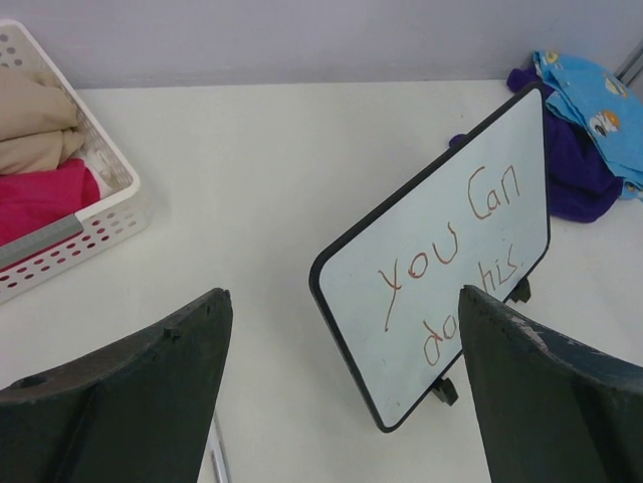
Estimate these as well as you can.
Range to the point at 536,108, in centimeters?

39

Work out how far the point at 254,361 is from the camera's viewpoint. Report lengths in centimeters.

43

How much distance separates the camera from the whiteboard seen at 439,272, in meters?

0.37

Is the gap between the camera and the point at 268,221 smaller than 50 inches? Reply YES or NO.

YES

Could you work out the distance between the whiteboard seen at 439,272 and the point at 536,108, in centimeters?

18

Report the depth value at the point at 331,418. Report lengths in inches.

16

